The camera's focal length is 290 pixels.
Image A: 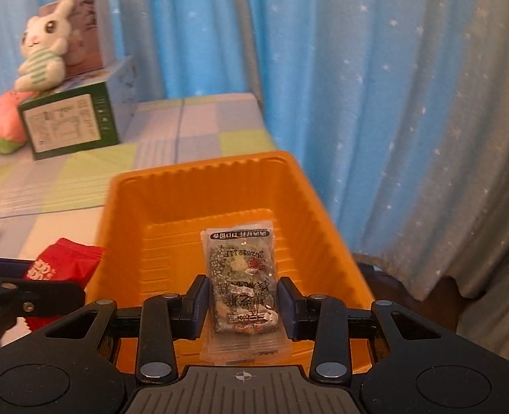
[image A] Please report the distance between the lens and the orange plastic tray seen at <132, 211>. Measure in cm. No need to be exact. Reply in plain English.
I'd say 33 centimetres.
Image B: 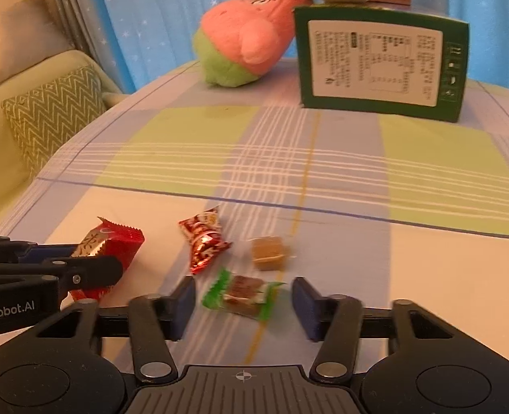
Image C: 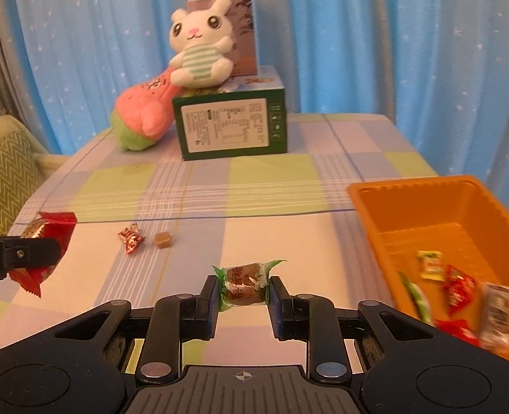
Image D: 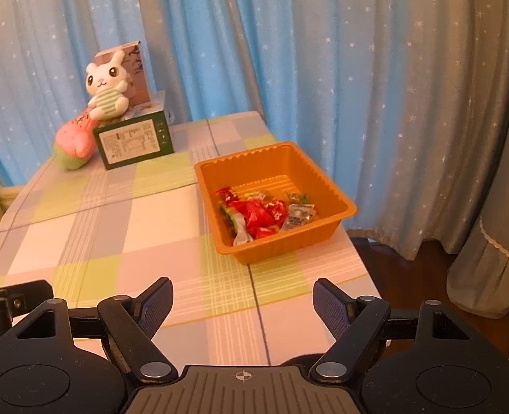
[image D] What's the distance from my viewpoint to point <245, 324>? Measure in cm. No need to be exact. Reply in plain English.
38 centimetres from the camera.
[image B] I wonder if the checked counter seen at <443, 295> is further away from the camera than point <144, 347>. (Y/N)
Y
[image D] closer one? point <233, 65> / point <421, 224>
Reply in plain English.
The nearer one is point <233, 65>.
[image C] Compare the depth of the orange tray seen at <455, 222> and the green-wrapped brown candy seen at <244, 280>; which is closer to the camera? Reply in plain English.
Looks like the green-wrapped brown candy.
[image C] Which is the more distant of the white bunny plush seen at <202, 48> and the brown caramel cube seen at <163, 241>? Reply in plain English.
I'd go with the white bunny plush.
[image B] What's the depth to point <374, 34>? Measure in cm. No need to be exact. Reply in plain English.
Approximately 27 centimetres.
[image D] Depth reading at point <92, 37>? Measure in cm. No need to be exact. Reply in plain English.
Somewhere near 88 centimetres.
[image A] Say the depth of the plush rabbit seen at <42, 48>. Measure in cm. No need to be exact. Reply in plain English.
It's 41 centimetres away.
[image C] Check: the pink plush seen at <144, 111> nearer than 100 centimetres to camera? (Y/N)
Y
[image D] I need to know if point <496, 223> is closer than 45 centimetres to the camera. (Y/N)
N
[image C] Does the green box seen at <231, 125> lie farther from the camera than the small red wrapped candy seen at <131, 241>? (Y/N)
Y
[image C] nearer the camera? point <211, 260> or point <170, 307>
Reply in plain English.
That would be point <170, 307>.
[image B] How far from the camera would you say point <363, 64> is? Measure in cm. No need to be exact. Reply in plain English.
30 centimetres.
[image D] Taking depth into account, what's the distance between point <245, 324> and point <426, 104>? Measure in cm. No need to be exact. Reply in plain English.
Approximately 102 centimetres.
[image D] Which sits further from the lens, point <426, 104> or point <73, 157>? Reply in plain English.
It would be point <426, 104>.
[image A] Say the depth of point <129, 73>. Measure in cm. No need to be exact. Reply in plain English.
60 centimetres.
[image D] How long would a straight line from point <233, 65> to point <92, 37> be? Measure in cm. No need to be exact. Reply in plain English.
Straight line: 55 centimetres.
